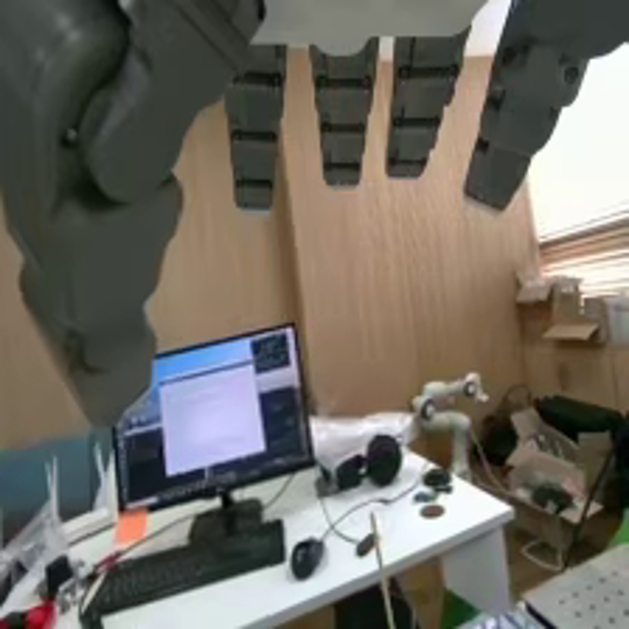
(1) Camera distance of the black mouse near (x=307, y=554) (millimetres)? Roughly is fine. Leave out the unit.
Solution: 819
(2) What is the direct line distance between the monitor near (x=212, y=419) and the black mouse near (x=307, y=554) (millimetres)? Roughly is fine. Leave out the unit.
Solution: 417
(3) The monitor length (millimetres)? Roughly is fine. Leave out the unit.
Solution: 536
